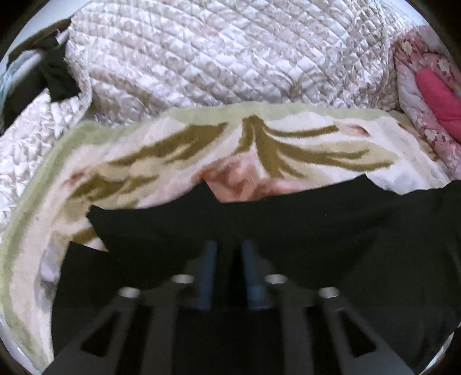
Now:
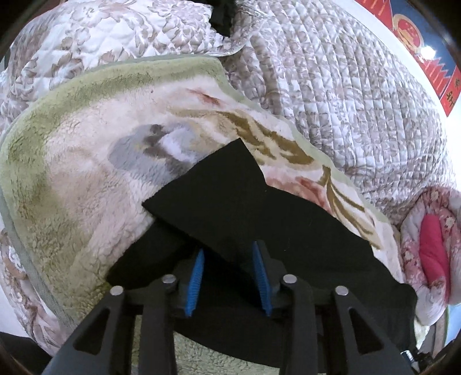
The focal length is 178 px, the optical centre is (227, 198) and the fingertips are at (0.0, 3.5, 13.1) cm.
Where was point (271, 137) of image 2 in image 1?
[140, 158]
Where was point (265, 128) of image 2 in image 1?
[126, 156]
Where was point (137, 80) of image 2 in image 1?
[22, 224]
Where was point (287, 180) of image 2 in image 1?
[179, 190]
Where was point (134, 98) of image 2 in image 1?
[30, 236]
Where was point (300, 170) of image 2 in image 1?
[203, 158]
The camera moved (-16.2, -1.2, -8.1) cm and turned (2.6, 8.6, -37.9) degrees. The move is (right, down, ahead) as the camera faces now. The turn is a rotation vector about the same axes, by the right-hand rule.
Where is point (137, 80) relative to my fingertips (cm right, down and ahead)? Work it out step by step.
In image 1: (22, 224)
Lens distortion: too large to triangulate
Depth ≈ 15.6 cm
Right of the camera ≈ -10.8 cm
Down from the camera ≈ -14.0 cm
From the fingertips = (right, down, depth) - fingertips = (-10.8, -14.0, 15.6) - (0.0, 3.5, 13.1) = (-10.8, -17.5, 2.5) cm
Would the fingertips close on that exact spot? no
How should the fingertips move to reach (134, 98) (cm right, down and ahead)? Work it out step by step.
In image 1: (30, 236)
Lens distortion: too large to triangulate
Depth ≈ 16.2 cm
Right of the camera ≈ -10.8 cm
Down from the camera ≈ -11.6 cm
From the fingertips = (right, down, depth) - fingertips = (-10.8, -11.6, 16.2) - (0.0, 3.5, 13.1) = (-10.8, -15.1, 3.1) cm
Would the fingertips close on that exact spot? no
